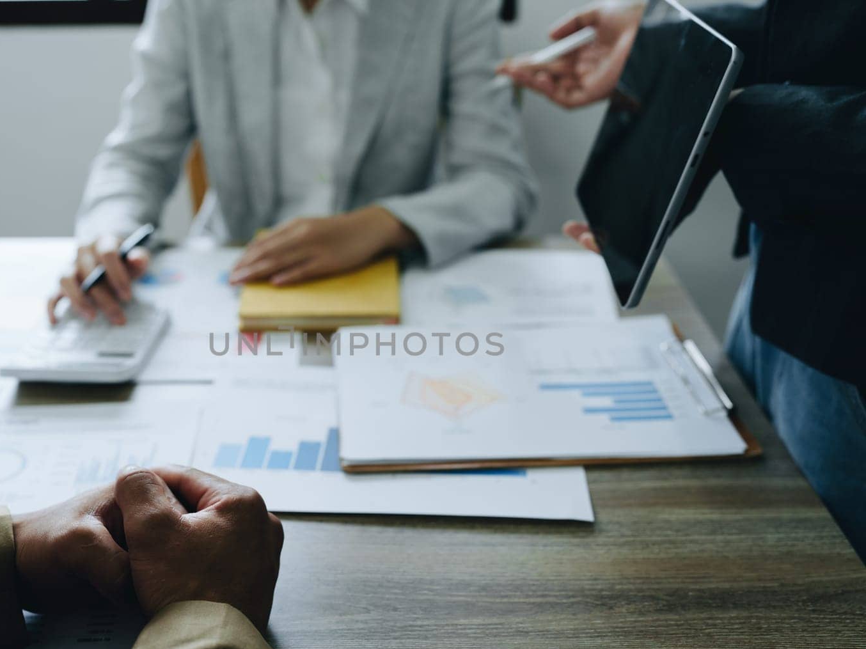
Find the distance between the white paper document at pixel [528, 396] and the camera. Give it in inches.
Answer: 27.8 inches.
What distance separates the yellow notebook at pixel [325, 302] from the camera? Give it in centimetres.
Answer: 80.7 centimetres.
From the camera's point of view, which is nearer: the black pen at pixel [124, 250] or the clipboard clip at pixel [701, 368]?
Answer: The clipboard clip.
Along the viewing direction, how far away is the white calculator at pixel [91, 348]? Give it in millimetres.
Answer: 751 millimetres.
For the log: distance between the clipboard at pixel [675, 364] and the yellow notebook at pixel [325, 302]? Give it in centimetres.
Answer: 30.2 centimetres.
